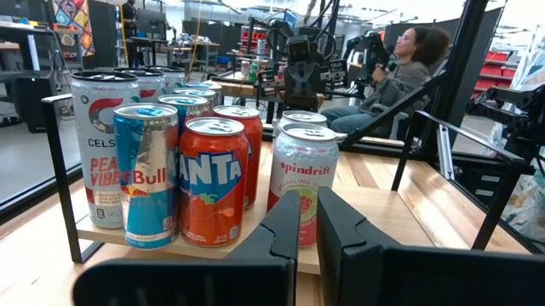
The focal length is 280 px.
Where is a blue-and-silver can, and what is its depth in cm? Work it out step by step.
Location: (145, 120)
Opposite edges: (119, 176), (175, 176)
Size in pixels = 175 − 119 = 56 px
True size ≈ 4.9 cm
Distance from the camera = focal length × true size / size in pixels = 280 × 4.9 / 56 = 24.5 cm
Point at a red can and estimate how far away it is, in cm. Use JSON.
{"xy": [243, 114], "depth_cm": 32.5}
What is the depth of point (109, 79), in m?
0.255
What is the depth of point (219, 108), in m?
0.334
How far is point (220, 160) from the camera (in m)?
0.248
